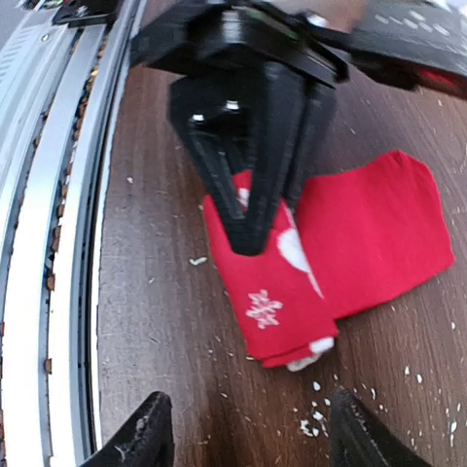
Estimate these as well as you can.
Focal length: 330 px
Which way should I push the white snowflake to get it farther from the red sock near (375, 237): left or right, from the camera's view? -> Left
Would nudging the red sock near (375, 237) leftward in the camera's view give it more room from the white snowflake? -> No
Moving your eyes upward from the bottom of the picture, which do you hit first: the red sock near (375, 237) or the white snowflake? -> The white snowflake
